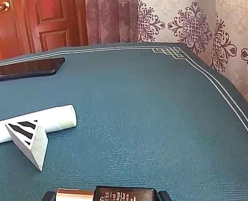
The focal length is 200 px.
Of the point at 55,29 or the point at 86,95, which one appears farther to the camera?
the point at 55,29

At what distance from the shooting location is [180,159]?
17.0 centimetres

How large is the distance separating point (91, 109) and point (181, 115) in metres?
0.11

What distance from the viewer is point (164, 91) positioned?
28.1cm

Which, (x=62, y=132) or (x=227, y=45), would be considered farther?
(x=227, y=45)

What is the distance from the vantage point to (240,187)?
141mm

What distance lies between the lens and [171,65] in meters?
0.37

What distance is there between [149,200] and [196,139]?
0.366 feet

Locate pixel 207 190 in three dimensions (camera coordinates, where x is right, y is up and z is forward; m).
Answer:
(0.071, -0.070, 0.141)

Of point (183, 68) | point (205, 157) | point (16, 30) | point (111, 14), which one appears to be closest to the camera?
point (205, 157)

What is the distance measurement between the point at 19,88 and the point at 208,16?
424 millimetres

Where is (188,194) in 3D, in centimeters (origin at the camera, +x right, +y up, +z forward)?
(5.3, -7.2, 13.9)

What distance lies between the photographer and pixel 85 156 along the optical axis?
174mm

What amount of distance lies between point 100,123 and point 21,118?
8.7 centimetres

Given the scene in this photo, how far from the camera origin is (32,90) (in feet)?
0.97

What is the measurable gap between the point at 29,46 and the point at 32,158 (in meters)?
1.28

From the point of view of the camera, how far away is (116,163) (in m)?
0.17

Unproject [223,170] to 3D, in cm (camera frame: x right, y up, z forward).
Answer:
(9.4, -5.9, 15.8)

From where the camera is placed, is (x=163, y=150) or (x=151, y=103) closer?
(x=163, y=150)

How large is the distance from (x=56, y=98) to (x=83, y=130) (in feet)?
0.29

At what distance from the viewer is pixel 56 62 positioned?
14.94 inches

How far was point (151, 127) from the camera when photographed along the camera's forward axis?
0.21 metres

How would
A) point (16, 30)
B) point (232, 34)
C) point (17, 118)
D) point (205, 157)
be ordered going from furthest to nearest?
point (16, 30)
point (232, 34)
point (17, 118)
point (205, 157)
